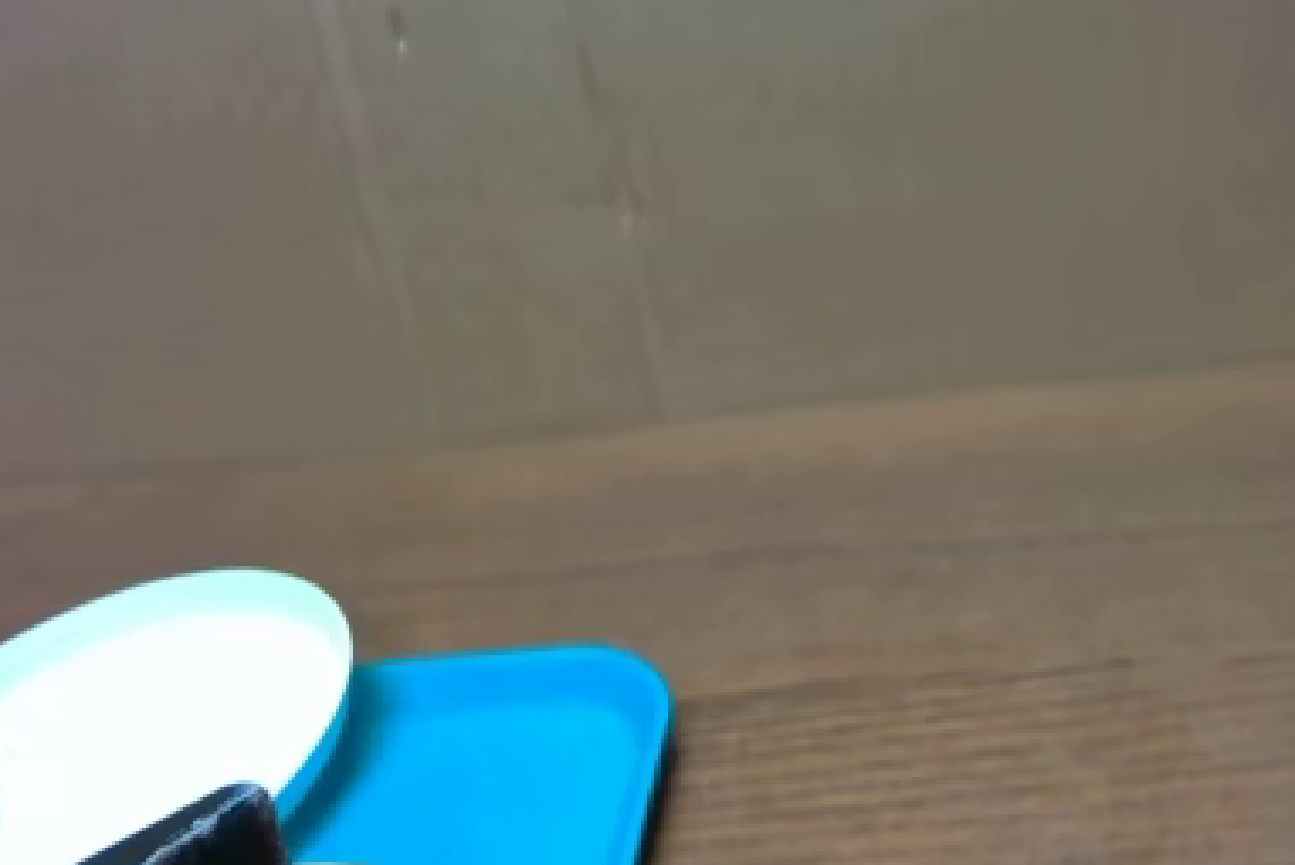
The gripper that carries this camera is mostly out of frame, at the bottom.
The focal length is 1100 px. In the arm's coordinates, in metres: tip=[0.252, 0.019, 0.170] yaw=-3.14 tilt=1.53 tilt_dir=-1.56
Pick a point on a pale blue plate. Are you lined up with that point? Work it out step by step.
Pale blue plate: pixel (55, 737)
Spot straight below the gripper: below the picture
Offset right in the picture: about -0.323 m
Offset up in the picture: about 0.255 m
Picture right, in the arm's axes = (cos(yaw), sin(yaw)) = (cos(-3.14), sin(-3.14)) = (-1.000, -0.002)
Picture up, in the arm's axes = (-sin(yaw), cos(yaw)) = (0.002, -1.000)
Move = offset right * picture right + offset up * picture up = -0.323 * (-1.000, -0.002) + 0.255 * (0.002, -1.000) = (0.324, -0.254) m
Goal = tip + move = (0.252, 0.019) + (0.324, -0.254) = (0.576, -0.235) m
Distance to move = sqrt(0.324^2 + (-0.254)^2) = 0.412 m
Lined up (within 0.02 m)? 0.412 >= 0.02, so no
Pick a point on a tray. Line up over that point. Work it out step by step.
Tray: pixel (564, 775)
Spot straight below the gripper: below the picture
Offset right in the picture: about -0.115 m
Offset up in the picture: about 0.218 m
Picture right, in the arm's axes = (cos(yaw), sin(yaw)) = (cos(-3.14), sin(-3.14)) = (-1.000, -0.002)
Picture up, in the arm's axes = (-sin(yaw), cos(yaw)) = (0.002, -1.000)
Move = offset right * picture right + offset up * picture up = -0.115 * (-1.000, -0.002) + 0.218 * (0.002, -1.000) = (0.115, -0.218) m
Goal = tip + move = (0.252, 0.019) + (0.115, -0.218) = (0.367, -0.199) m
Distance to move = sqrt(0.115^2 + (-0.218)^2) = 0.246 m
Lined up before moving (within 0.02 m)? 0.246 >= 0.02, so no
